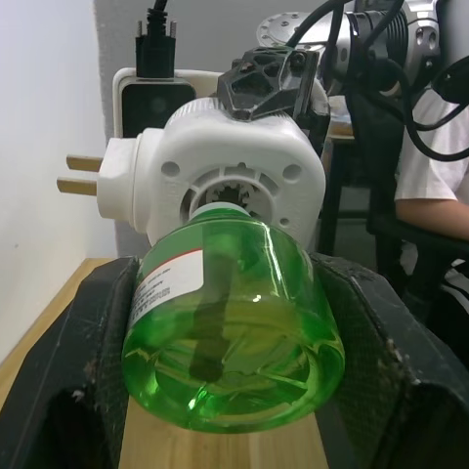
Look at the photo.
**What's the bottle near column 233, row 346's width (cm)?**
Approx. 4.0 cm

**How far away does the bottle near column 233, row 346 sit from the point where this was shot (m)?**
Approx. 0.071 m

